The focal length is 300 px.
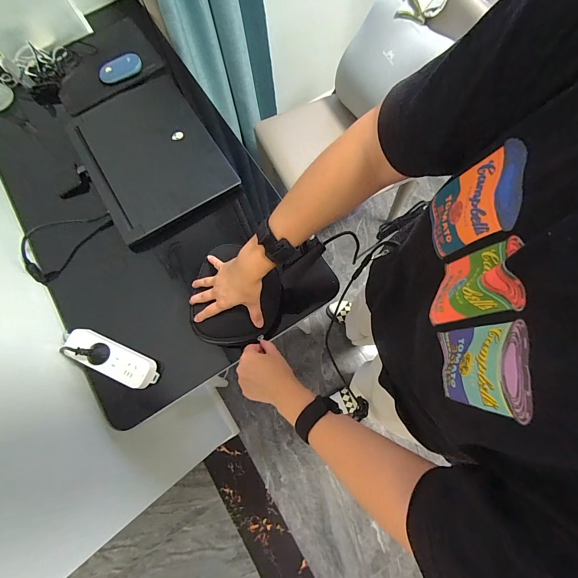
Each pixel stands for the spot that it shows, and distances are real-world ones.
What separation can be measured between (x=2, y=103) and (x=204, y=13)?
601mm

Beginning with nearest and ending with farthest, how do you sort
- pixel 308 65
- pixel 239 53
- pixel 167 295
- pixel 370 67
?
pixel 167 295
pixel 370 67
pixel 239 53
pixel 308 65

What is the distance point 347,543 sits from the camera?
1.147 meters

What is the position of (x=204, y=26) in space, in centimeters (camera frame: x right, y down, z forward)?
(-25.7, -79.5, 91.6)

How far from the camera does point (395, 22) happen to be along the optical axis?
811 millimetres

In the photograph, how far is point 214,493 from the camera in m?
1.216

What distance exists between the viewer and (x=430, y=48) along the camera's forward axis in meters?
0.835

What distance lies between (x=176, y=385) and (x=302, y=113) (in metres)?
1.017

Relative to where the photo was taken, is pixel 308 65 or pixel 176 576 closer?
pixel 176 576

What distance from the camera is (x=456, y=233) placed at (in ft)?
0.832

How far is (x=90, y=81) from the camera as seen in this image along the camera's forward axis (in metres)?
0.761

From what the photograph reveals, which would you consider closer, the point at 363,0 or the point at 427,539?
the point at 427,539

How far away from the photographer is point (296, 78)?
1435 millimetres

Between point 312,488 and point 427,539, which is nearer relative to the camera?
point 427,539

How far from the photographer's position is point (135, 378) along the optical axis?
0.533 m

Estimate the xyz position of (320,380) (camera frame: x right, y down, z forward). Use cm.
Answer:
(13.2, 38.1, 126.1)

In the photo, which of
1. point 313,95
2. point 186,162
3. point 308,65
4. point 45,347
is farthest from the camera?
point 313,95

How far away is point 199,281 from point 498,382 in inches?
17.87

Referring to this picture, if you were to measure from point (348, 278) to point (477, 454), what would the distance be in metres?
1.161

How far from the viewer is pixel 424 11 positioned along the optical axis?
783 millimetres

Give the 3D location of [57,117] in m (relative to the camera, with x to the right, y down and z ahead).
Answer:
(-0.659, -0.489, 0.861)

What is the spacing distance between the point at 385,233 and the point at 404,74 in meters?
0.571

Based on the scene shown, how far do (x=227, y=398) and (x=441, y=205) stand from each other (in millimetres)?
1202
